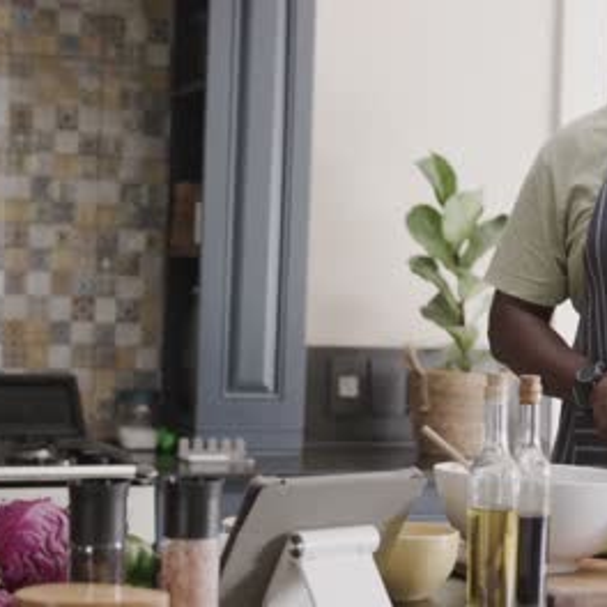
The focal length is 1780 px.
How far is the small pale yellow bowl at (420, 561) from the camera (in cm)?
211.3
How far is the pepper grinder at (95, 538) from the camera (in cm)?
171.5
